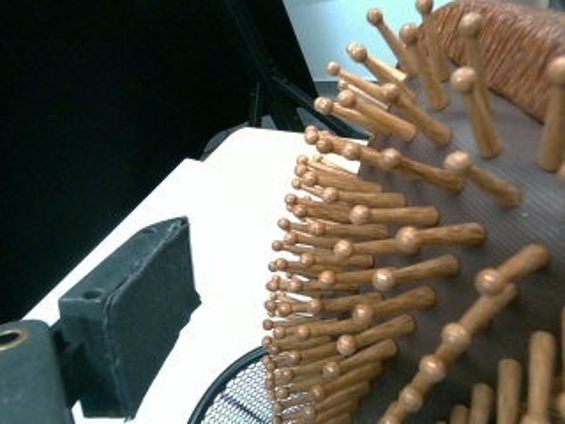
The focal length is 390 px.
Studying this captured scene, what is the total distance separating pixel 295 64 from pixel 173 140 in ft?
1.72

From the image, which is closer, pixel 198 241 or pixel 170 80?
pixel 198 241

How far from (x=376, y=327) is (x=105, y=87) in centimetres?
132.7

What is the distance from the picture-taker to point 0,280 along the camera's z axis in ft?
3.70

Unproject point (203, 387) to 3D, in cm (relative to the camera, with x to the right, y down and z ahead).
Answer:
(-5.7, 12.9, 28.6)

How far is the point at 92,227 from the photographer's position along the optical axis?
1271 millimetres

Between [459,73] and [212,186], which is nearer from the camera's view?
[459,73]

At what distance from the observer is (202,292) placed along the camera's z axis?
356mm

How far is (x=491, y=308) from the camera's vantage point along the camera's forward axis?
43 millimetres

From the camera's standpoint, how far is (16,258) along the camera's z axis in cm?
114.2

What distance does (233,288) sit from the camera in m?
0.34

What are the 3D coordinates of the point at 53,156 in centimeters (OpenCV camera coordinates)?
(-65.0, -16.0, 114.8)

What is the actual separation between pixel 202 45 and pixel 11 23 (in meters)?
0.53

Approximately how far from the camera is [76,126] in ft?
3.85

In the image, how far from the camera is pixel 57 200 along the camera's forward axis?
1.18 metres

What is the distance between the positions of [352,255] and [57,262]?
1.36m

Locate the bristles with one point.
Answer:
(399, 265)

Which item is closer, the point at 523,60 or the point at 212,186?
the point at 523,60
